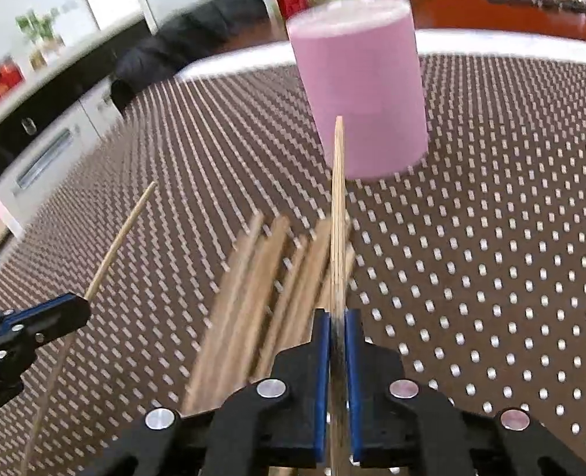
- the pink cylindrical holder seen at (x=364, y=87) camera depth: 8 in.
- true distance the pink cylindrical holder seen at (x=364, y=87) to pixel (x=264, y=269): 5 in.
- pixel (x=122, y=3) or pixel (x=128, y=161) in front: Pixel (x=128, y=161).
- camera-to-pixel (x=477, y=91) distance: 11 in.
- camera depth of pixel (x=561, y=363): 5 in.
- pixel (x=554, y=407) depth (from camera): 4 in.
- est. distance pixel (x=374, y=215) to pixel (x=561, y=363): 6 in.
